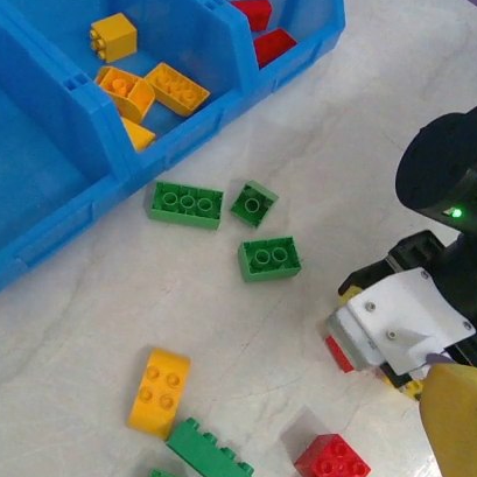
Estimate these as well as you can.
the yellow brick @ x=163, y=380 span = 5.9 centimetres.
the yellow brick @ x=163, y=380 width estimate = 3.1 centimetres.
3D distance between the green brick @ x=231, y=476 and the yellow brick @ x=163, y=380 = 8.0 centimetres.
